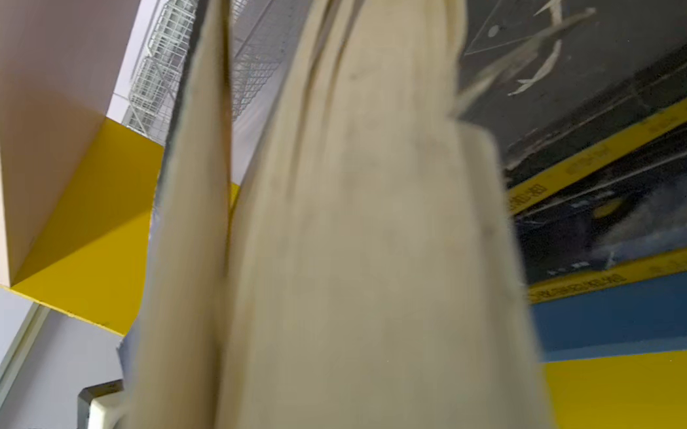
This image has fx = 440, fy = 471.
The distance from the camera to pixel x=596, y=303 is 0.22 meters.
The camera sees pixel x=674, y=220 at a depth of 0.18 meters.
Pixel x=661, y=227 lies at a distance from pixel x=577, y=227 of about 0.03 meters.
The estimated depth of pixel x=661, y=227 from the camera is 0.18 meters.
The camera depth at pixel x=658, y=164 is 0.18 meters.
Measured from the camera, pixel x=676, y=227 is 0.18 meters away.
